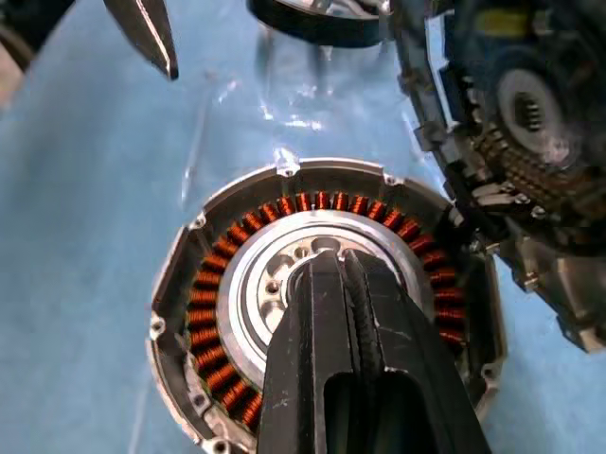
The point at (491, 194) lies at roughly 90mm from the camera.
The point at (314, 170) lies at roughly 125mm from the camera.
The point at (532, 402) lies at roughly 110mm from the camera.
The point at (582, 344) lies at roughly 73mm from the camera.
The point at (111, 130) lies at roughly 185mm from the camera.
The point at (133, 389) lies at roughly 115mm from the camera.
